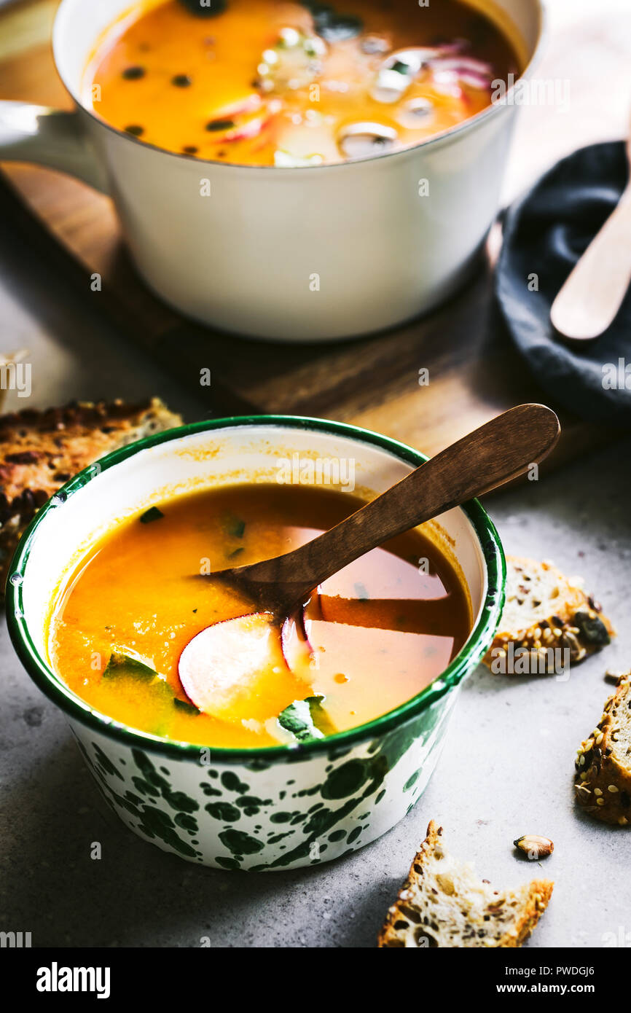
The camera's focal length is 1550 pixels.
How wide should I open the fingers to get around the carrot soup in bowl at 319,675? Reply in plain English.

The carrot soup in bowl at 319,675 measures 12.0 centimeters across.

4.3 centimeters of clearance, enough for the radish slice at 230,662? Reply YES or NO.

YES

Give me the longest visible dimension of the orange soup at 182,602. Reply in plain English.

Along its longest axis, the orange soup at 182,602 measures 11.0 centimeters.

